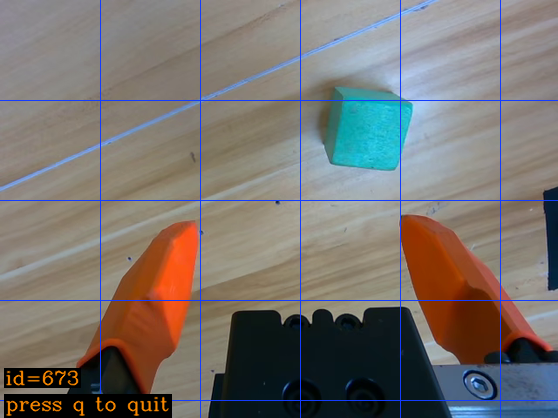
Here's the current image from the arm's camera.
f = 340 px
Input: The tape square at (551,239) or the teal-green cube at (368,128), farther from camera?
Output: tape square
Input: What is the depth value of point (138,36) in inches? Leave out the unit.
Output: 8.3
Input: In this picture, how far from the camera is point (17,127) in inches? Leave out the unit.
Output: 9.4
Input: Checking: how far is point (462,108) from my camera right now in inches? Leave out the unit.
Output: 9.0
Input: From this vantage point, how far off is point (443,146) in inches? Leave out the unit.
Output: 9.5
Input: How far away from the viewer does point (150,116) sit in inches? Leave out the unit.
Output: 9.2
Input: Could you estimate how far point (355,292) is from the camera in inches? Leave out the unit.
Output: 11.9
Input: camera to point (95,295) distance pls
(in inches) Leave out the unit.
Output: 12.2
